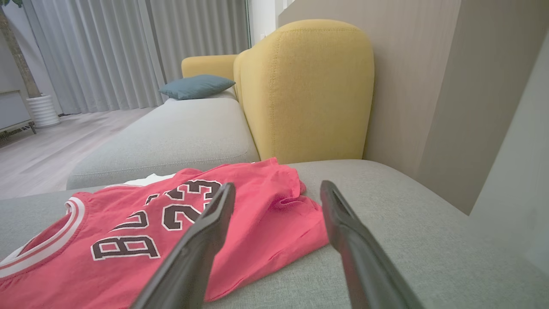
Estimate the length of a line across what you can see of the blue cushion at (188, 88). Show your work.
Real size ≈ 54.6 cm
Endpoints: (163, 93), (232, 80)
Size in the image = sqrt((232 - 163)^2 + (93 - 80)^2) = 70 px
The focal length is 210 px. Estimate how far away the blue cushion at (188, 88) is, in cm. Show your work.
Depth = focal length * real size / size in the image = 210 * 54.6 / 70 = 163.8 cm
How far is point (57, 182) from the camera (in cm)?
122.9
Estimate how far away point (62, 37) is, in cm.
277.4
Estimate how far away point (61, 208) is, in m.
0.342
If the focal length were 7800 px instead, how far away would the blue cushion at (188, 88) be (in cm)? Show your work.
Depth = focal length * real size / size in the image = 7800 * 54.6 / 70 = 6084.0 cm
